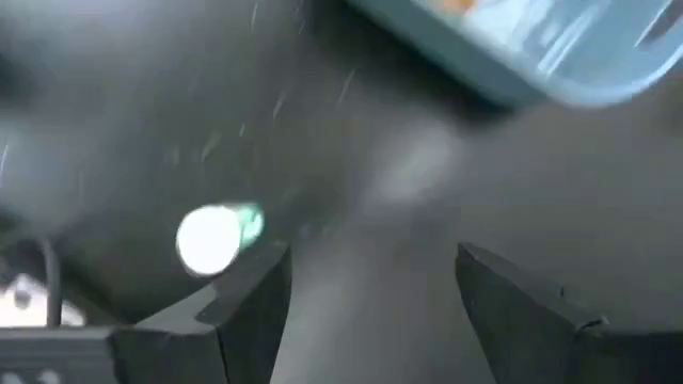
Do you think the spot at pixel (610, 214) or the tiny teal bottle at (213, 237) is closer to the camera?
[1] the tiny teal bottle at (213, 237)
[2] the spot at pixel (610, 214)

1

Is the spot at pixel (538, 236) nearer than 10 cm to the camera or not?
[1] Yes
[2] No

2

What is the distance between the camera and the spot at pixel (93, 241)?
[1] 73.9 cm
[2] 22.8 cm
[3] 41.0 cm

2

How far away does the spot at pixel (244, 94) sit from the point where this was shot?
[1] 7.0 cm
[2] 21.7 cm
[3] 12.3 cm

2

Along the viewing direction, how far away is the spot at pixel (238, 40)?
[1] 45.9 cm
[2] 21.4 cm

2

